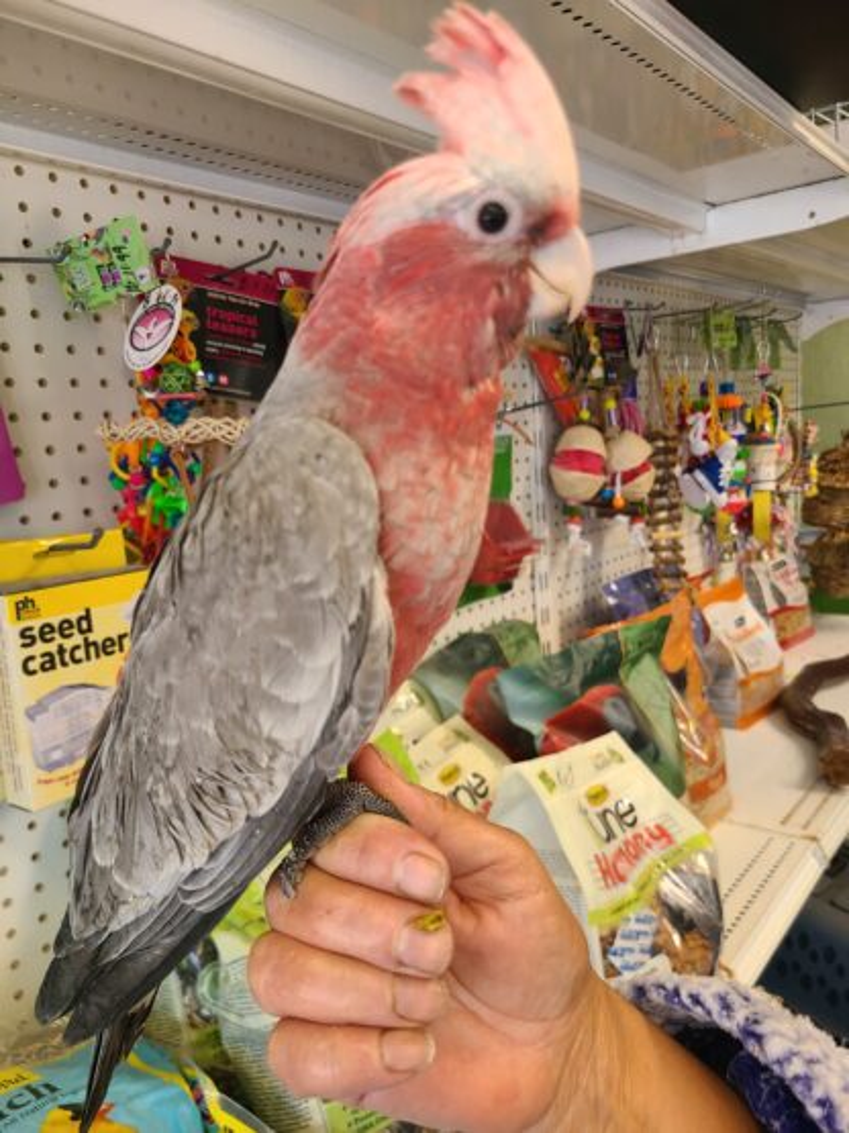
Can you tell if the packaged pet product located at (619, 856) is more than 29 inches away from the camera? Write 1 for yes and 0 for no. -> 0
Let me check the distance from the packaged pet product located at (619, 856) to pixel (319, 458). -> About 13.4 inches.
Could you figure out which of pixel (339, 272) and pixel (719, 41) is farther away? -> Pixel (719, 41).
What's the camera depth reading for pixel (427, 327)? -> About 11.2 inches.
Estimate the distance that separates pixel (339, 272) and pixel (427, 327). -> About 1.2 inches.
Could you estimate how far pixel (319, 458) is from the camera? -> About 11.0 inches.
